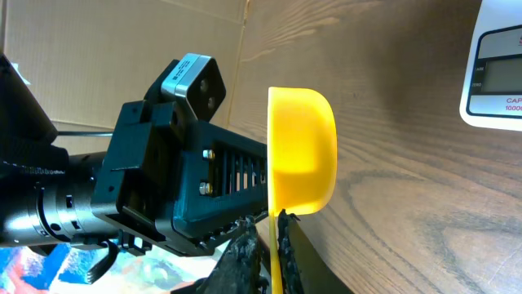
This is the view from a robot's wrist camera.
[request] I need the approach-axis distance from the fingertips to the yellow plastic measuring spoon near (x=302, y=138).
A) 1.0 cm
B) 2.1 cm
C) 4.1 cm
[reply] C
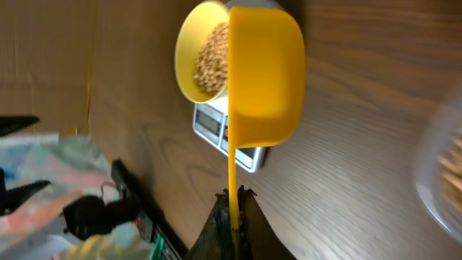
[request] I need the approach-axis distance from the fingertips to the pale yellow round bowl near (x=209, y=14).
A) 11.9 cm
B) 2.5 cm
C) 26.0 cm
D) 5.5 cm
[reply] C
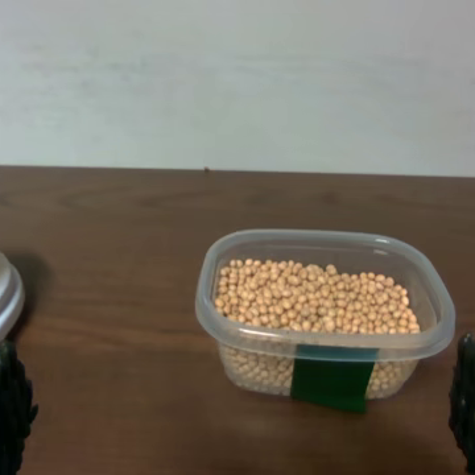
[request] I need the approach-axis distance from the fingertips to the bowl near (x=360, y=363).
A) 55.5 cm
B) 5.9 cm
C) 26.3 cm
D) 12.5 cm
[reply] D
